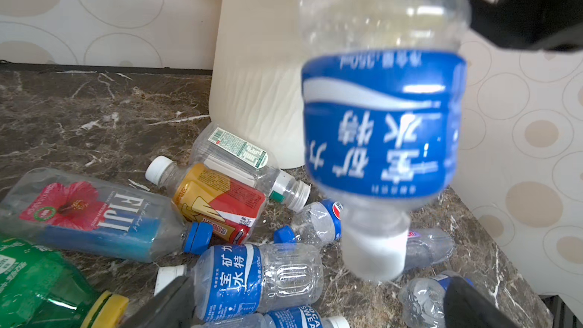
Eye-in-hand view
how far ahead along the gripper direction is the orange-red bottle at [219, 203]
16.1 cm.
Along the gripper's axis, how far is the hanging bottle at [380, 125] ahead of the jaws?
1.4 cm.
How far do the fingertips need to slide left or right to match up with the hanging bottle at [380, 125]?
Right by 2.1 cm.
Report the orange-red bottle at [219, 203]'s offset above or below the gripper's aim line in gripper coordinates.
Down by 8.7 cm.
